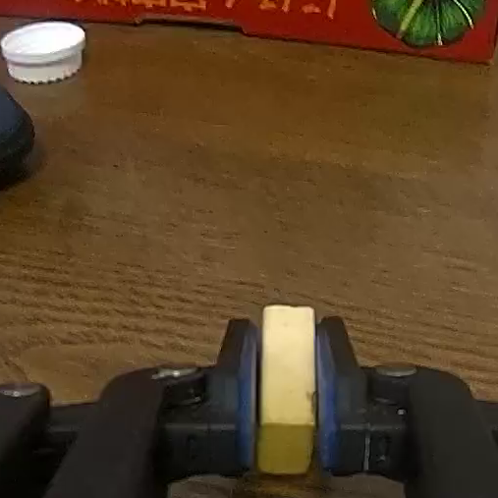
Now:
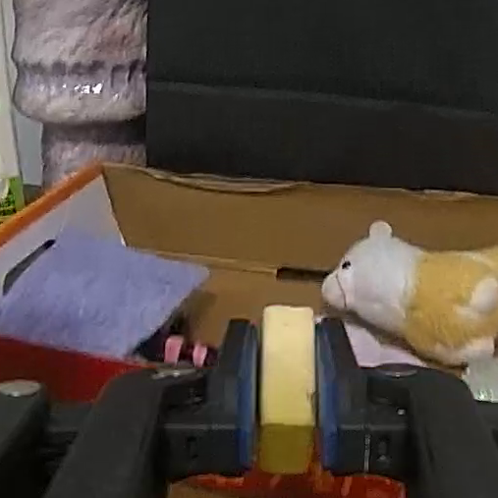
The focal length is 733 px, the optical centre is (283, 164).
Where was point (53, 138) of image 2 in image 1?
out of view
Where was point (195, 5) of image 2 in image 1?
out of view
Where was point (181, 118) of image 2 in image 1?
out of view
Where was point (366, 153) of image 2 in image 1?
out of view
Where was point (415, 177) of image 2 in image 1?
out of view
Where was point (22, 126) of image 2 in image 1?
out of view
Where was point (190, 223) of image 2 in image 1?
out of view
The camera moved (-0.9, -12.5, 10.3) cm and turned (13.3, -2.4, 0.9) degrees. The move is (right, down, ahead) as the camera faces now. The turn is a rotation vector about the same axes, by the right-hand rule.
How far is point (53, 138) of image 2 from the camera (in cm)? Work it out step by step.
In image 1: out of view, so can't triangulate
Depth ≈ 55.3 cm
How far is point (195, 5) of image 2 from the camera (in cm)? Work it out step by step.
In image 1: out of view, so can't triangulate
Depth ≈ 49.1 cm
